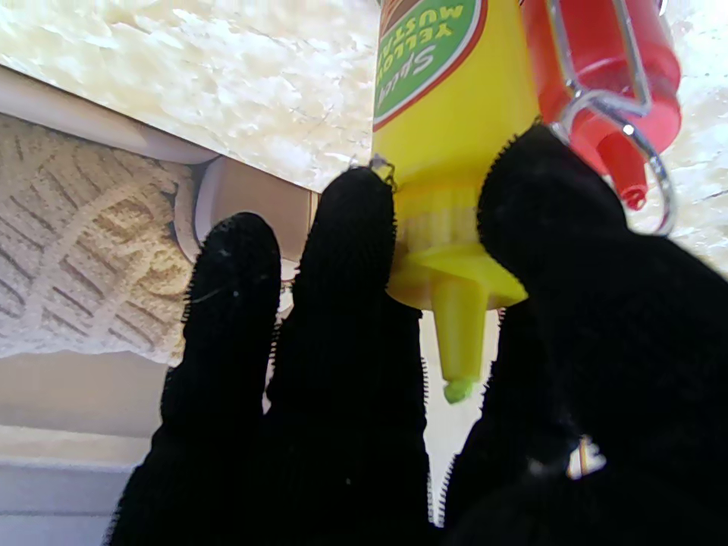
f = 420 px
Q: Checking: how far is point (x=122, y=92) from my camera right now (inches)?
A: Somewhere near 12.8 inches.
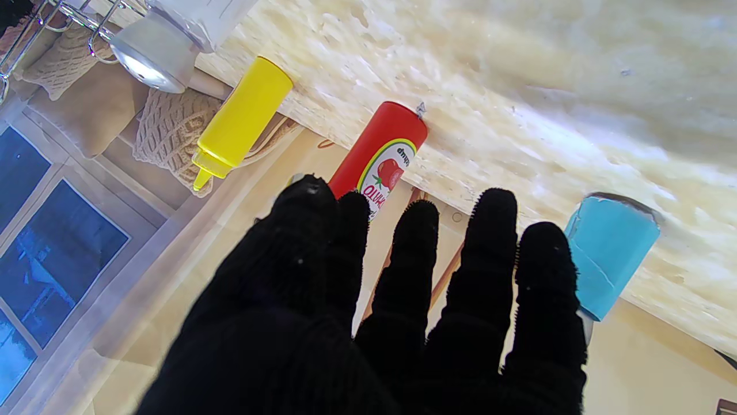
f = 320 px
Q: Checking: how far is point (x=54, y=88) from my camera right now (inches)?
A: Somewhere near 26.4 inches.
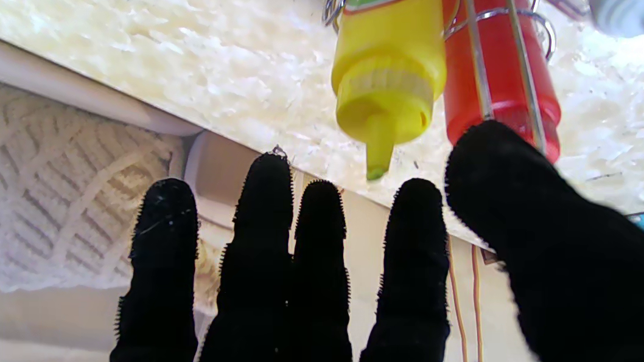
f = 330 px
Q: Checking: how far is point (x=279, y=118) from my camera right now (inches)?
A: Somewhere near 14.2 inches.
